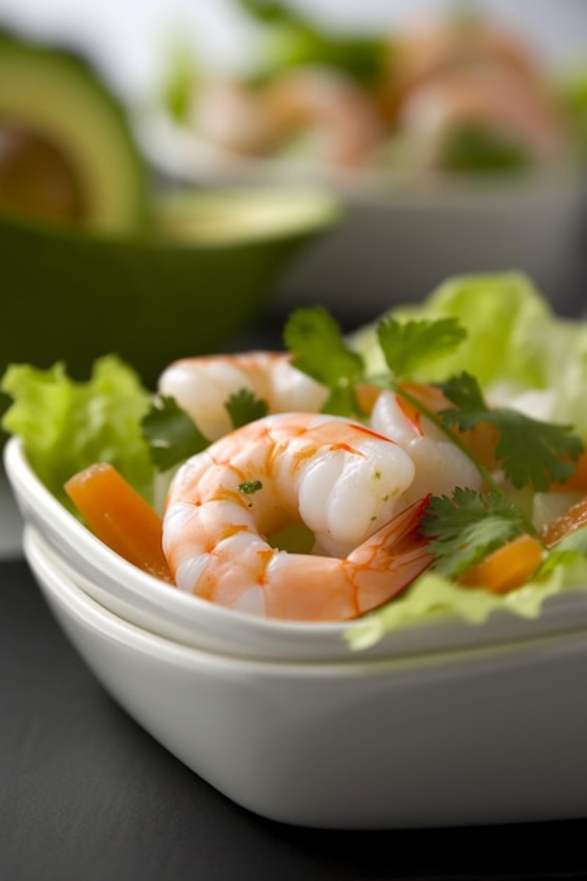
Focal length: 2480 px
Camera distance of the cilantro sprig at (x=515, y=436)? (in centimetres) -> around 52.6 centimetres
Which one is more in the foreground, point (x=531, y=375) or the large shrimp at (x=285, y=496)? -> the large shrimp at (x=285, y=496)
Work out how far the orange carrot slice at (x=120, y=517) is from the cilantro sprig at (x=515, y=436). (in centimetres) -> around 8.6 centimetres
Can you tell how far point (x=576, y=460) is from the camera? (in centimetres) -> around 53.6 centimetres
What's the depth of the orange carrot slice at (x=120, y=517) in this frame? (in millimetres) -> around 508 millimetres
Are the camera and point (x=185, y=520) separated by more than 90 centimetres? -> nope
